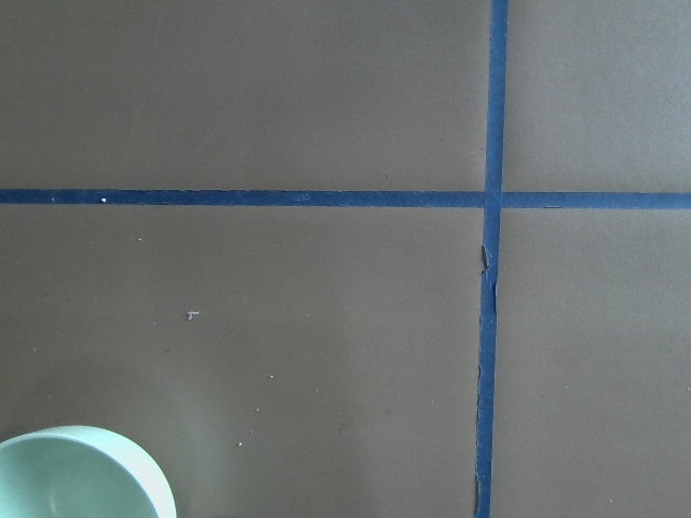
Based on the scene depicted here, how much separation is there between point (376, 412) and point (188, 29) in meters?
0.277

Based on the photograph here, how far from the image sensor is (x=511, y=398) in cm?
32.3

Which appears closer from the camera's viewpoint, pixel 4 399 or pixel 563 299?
pixel 563 299

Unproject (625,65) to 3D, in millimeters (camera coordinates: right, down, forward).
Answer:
(171, -118, 305)

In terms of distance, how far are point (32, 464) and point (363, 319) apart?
0.230m

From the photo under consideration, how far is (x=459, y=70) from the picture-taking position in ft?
1.020

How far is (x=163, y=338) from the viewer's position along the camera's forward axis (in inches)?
13.18

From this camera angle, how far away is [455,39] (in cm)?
31.0

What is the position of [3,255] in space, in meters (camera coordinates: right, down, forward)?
(-0.233, -0.001, 0.338)

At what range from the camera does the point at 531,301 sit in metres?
0.318

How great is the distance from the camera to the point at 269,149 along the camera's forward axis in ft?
1.055

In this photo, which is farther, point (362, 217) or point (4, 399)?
point (4, 399)

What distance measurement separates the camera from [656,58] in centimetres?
30.3

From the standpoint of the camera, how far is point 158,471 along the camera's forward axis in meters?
0.313

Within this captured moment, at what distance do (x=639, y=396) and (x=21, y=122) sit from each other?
1.448 feet

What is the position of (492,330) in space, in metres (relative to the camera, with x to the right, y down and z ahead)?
(0.094, 0.047, 0.321)

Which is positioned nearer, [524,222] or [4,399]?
[524,222]

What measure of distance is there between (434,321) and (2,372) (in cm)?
29.8

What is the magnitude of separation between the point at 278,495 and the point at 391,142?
246 mm

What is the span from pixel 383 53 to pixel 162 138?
0.500 ft

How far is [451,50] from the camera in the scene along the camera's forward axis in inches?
12.22
